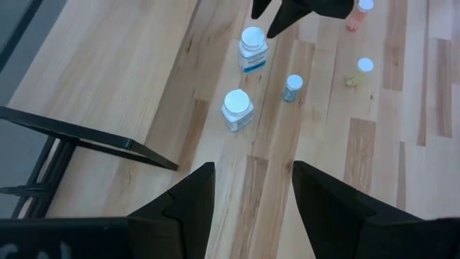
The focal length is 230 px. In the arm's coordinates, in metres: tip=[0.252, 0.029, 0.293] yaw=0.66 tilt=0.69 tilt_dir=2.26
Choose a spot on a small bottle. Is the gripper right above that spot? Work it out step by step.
Small bottle: at (253, 45)
Where the gripper would land: (243, 203)
Error right in the picture ≈ 0.020 m
Error up in the picture ≈ 0.251 m
Picture right, in the arm's axes = (cos(yaw), sin(yaw)) = (cos(0.66), sin(0.66)) = (0.790, 0.613)
Picture up, in the arm's axes = (-sin(yaw), cos(yaw)) = (-0.613, 0.790)
Move = error right × picture right + error up × picture up = 0.020 × (0.790, 0.613) + 0.251 × (-0.613, 0.790) = (-0.138, 0.211) m
Goal = tip + move = (0.252, 0.029) + (-0.138, 0.211) = (0.114, 0.240) m
Distance to move = √((-0.138)² + 0.211²) = 0.252 m
Lined up (within 0.02 m)? 0.252 ≥ 0.02, so no
